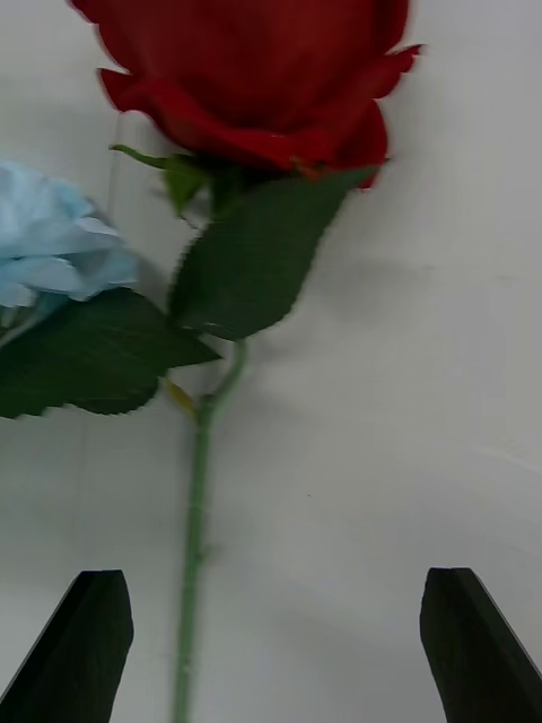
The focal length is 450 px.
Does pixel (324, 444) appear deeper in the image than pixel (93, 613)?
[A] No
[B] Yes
B
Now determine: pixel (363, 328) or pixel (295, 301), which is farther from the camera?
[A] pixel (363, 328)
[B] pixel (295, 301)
A
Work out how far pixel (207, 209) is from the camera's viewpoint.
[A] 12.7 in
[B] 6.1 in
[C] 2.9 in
B
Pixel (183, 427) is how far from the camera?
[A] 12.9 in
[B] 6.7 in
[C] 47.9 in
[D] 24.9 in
B
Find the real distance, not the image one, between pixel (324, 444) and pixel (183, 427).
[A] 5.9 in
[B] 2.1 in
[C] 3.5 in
B
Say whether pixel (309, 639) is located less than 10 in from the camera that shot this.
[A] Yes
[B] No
A
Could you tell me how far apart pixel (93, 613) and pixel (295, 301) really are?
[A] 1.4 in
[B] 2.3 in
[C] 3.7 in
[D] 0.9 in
C
